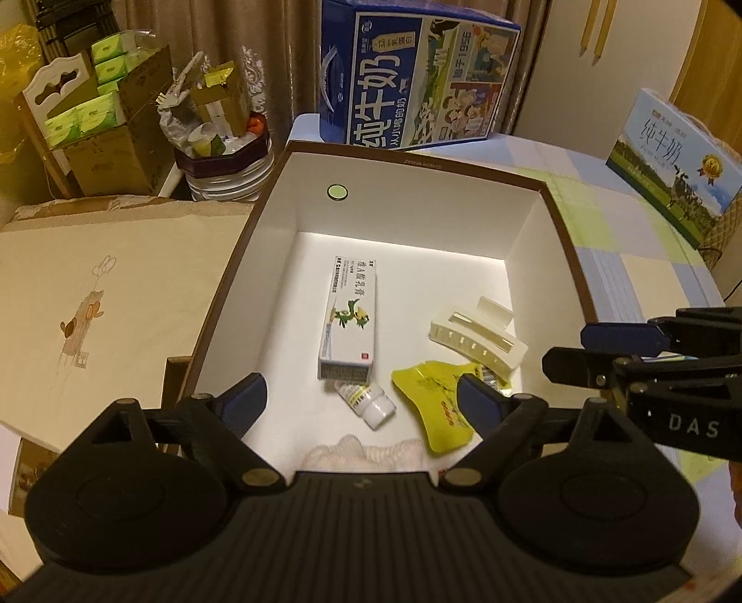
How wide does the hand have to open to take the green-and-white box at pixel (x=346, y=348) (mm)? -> 38 millimeters
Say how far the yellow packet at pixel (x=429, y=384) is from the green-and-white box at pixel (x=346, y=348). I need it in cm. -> 7.3 centimeters
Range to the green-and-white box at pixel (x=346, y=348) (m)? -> 0.239 meters
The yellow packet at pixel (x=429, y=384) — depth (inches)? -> 10.1 inches
